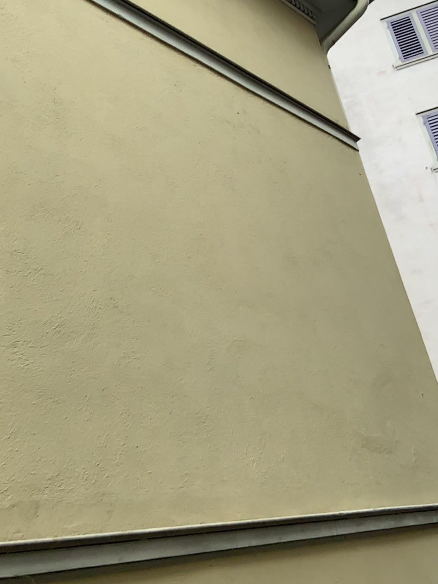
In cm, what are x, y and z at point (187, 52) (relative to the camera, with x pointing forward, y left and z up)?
(432, 20, 154)

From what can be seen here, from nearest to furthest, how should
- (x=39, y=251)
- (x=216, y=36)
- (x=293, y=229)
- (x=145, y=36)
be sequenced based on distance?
(x=39, y=251) < (x=145, y=36) < (x=293, y=229) < (x=216, y=36)

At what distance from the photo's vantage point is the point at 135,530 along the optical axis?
2.54 m

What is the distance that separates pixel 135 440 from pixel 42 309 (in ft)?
2.09

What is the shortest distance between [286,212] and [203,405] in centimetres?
169

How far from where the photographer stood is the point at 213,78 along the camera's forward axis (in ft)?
14.6

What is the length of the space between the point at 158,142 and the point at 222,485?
1810 millimetres

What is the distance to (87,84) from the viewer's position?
3431 millimetres

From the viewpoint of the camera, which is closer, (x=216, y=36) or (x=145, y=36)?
(x=145, y=36)

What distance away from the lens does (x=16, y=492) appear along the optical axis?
7.52 feet

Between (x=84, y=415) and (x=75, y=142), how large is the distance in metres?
1.31

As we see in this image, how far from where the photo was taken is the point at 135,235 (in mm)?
3239

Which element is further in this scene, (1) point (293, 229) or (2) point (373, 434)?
(1) point (293, 229)

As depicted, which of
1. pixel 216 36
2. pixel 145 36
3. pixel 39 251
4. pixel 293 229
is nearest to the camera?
pixel 39 251

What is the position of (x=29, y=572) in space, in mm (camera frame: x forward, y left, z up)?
(2174, 588, -871)

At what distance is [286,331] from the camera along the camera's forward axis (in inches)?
151

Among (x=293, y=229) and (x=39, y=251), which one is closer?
(x=39, y=251)

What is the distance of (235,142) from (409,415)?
80.9 inches

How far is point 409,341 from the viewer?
192 inches

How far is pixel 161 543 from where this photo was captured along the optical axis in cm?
258

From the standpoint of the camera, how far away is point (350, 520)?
3478mm

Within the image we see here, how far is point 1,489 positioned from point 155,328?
105cm

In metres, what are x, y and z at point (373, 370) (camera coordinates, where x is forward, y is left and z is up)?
(4.35, -0.96, -0.49)
